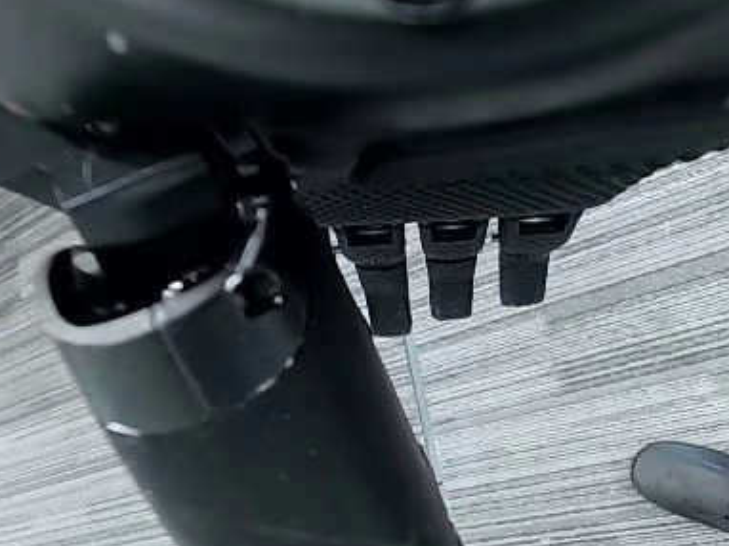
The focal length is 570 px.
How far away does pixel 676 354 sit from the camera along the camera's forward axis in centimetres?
55.5

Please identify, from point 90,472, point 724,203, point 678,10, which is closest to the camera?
point 678,10

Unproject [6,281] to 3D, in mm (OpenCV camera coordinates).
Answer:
(-717, 22, 1192)

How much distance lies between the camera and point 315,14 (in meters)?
0.045

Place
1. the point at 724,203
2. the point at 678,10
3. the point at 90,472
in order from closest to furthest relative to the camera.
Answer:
1. the point at 678,10
2. the point at 724,203
3. the point at 90,472

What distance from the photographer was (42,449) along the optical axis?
1.010m

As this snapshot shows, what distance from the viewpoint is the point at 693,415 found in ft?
1.750

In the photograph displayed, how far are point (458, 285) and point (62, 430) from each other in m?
1.051

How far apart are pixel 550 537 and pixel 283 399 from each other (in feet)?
1.962

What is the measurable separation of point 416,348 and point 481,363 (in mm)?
84

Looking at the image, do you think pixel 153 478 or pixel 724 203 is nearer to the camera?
pixel 153 478

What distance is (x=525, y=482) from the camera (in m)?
0.587

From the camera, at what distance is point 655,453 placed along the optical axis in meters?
0.528

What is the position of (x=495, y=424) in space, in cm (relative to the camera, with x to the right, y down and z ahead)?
(14.4, 16.7, 61.9)

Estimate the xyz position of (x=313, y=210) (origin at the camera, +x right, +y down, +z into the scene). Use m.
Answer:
(-0.006, -0.007, 0.072)

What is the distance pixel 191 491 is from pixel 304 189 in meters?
0.036

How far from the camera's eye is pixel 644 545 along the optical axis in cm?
52.0

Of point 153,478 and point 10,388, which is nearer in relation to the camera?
point 153,478

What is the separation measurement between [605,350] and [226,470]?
1.941 ft

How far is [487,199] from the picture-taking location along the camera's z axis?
0.240ft

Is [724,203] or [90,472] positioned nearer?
[724,203]

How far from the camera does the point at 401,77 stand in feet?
0.159

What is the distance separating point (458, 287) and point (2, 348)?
1253 millimetres
